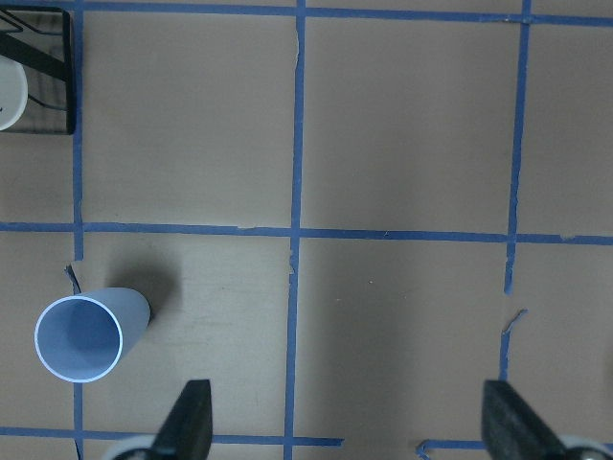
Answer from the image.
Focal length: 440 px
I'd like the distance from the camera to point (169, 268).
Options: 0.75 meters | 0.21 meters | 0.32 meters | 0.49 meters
0.49 meters
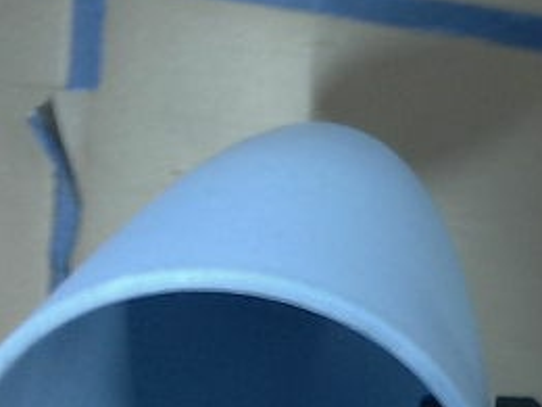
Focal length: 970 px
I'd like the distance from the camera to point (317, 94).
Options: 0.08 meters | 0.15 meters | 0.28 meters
0.28 meters
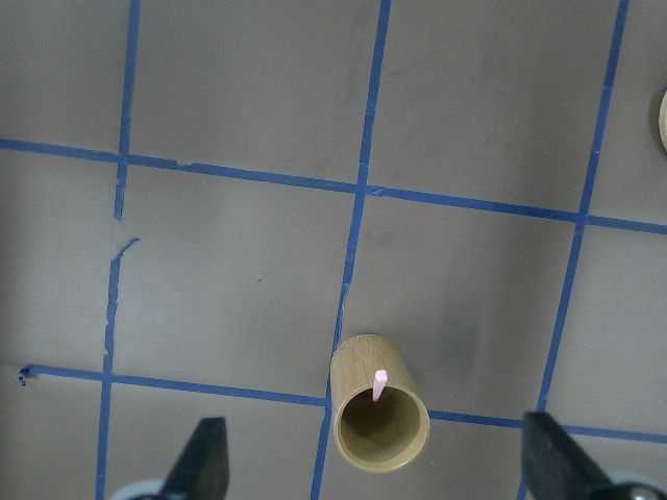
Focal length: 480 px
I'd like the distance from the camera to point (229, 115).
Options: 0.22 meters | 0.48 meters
0.48 meters
